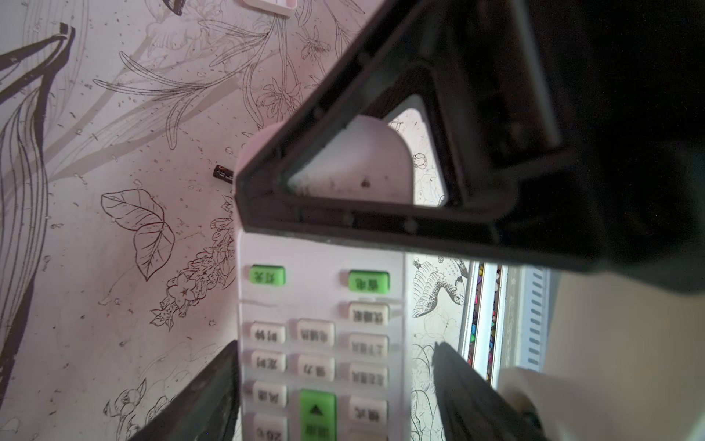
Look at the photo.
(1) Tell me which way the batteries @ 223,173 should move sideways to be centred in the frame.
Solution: right
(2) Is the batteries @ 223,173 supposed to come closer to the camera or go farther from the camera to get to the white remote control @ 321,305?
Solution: closer
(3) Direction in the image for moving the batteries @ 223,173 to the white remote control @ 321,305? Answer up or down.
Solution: down
